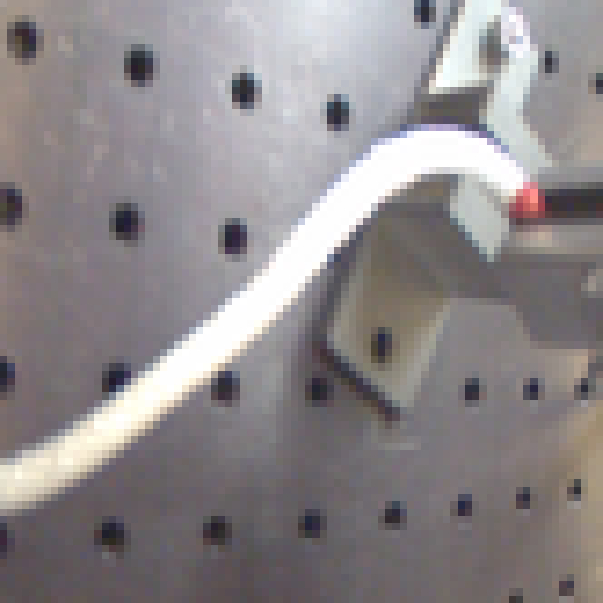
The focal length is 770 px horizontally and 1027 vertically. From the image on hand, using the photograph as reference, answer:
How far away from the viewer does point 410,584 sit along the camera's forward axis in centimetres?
19.6

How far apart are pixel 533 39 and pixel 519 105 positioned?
0.019 metres

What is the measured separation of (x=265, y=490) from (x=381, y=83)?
3.07 inches

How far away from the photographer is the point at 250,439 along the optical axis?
0.170 meters

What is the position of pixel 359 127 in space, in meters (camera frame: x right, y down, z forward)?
(0.014, -0.031, 0.180)

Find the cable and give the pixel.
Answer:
[228, 330]

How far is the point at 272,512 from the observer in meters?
0.174

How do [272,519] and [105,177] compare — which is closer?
[105,177]

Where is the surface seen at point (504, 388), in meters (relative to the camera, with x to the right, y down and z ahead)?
(0.057, 0.019, 0.211)

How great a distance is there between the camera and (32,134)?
0.141 metres

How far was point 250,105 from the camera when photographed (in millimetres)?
169

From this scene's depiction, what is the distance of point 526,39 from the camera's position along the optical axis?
7.80 inches

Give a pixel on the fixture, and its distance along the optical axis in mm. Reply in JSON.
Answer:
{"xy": [446, 236], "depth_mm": 169}

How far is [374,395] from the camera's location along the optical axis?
0.612ft

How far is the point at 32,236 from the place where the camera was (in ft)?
0.467

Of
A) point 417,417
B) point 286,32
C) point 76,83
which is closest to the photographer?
point 76,83

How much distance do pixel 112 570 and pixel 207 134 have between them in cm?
7.2

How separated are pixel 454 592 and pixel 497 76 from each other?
108mm

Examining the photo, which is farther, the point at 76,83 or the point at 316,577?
the point at 316,577
